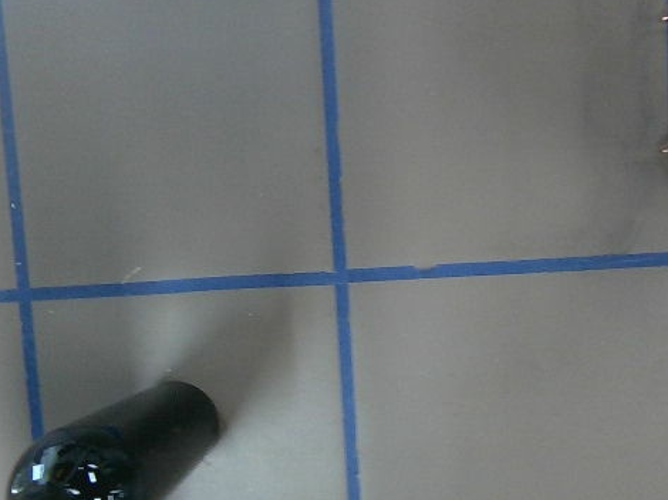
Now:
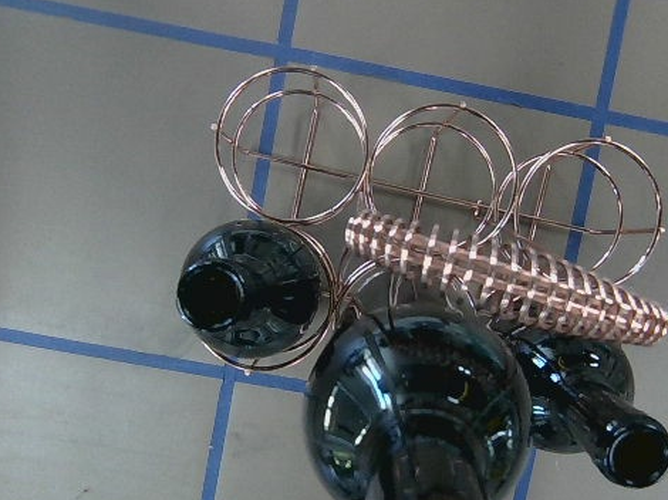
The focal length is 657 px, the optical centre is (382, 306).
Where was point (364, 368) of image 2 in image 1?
out of view
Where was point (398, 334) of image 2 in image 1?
moved
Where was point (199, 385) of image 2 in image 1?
[652, 278]
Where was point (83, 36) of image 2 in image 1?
out of view
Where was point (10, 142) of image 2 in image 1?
[412, 75]
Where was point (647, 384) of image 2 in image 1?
out of view
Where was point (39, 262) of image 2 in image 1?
[463, 189]
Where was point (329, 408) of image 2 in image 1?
moved
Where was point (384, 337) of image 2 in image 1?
moved
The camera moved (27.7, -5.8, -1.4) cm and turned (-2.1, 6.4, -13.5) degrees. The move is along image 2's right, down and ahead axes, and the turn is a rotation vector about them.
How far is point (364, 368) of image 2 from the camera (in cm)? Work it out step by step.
Match in image 1: out of view, so can't triangulate
Depth ≈ 19.6 cm
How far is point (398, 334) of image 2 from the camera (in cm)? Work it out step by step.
Match in image 1: it moved, so can't triangulate
Depth ≈ 20.1 cm
